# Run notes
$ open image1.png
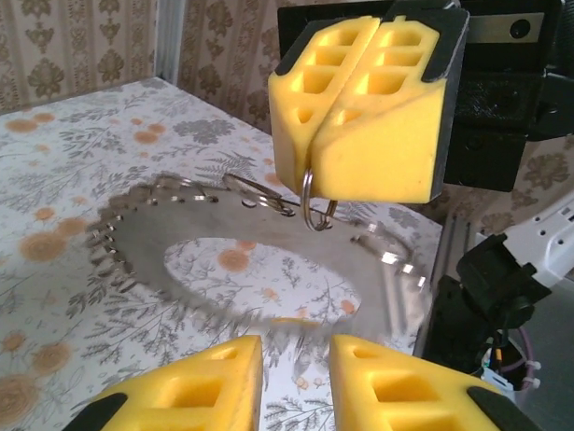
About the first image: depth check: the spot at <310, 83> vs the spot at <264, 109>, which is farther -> the spot at <264, 109>
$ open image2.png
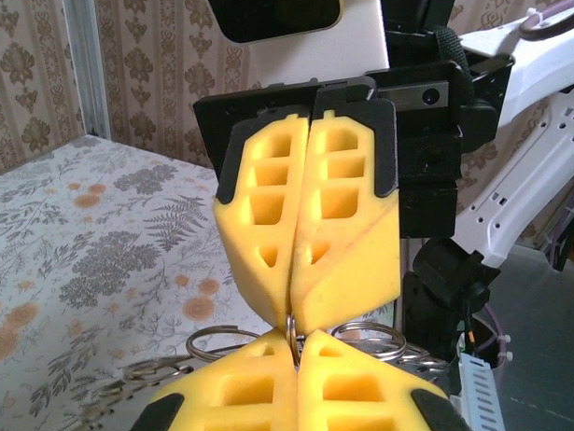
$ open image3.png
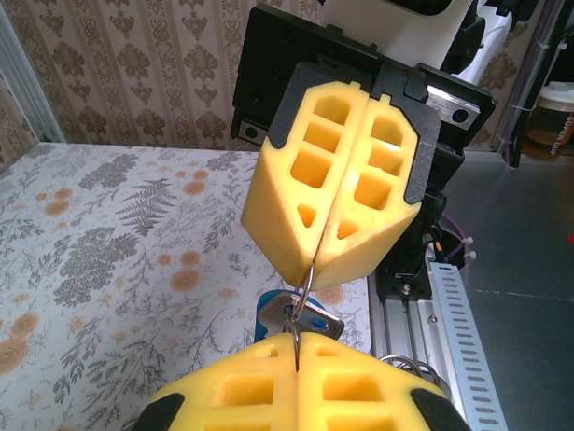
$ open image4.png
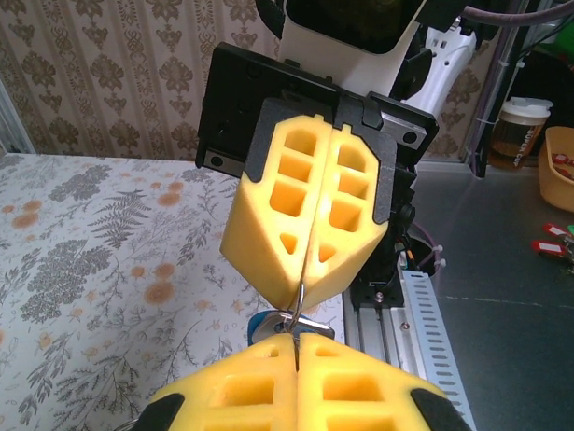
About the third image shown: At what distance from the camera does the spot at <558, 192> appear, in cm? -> 65.1 cm
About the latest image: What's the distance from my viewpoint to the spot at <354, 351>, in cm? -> 7.9 cm
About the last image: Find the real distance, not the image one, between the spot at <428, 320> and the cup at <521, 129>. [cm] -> 46.3 cm
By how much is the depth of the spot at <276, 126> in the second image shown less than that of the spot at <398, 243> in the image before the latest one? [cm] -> 39.2 cm
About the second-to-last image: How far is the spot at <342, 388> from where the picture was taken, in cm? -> 7.3 cm
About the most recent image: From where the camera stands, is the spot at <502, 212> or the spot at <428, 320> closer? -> the spot at <428, 320>
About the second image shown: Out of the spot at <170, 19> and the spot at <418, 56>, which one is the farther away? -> the spot at <170, 19>
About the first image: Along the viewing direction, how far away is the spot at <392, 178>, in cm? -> 9.5 cm
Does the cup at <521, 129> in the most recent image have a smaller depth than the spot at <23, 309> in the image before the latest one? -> nope
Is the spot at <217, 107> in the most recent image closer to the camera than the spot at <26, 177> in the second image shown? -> yep
